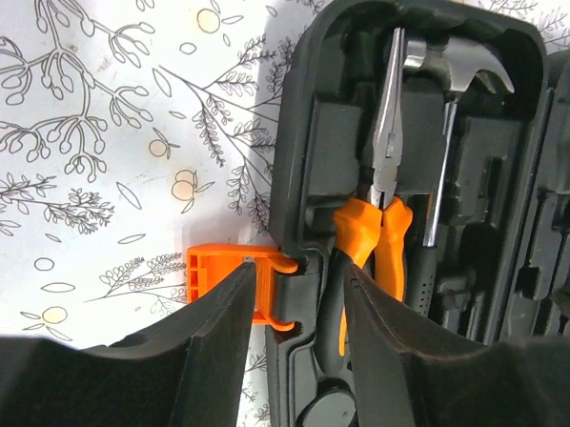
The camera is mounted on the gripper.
Question: How far should the orange latch near [211, 262] move left/right, up/down and forward/back, in the camera's frame, to reach where the orange-and-black-handled pliers near [369, 224] is? Answer in centimetres. Roughly is fine.
Answer: right: 7cm, up: 2cm and back: 0cm

Question: Please indicate whether the tool case near [524, 228] is to the right or left of the gripper jaws in the image.
Answer: right

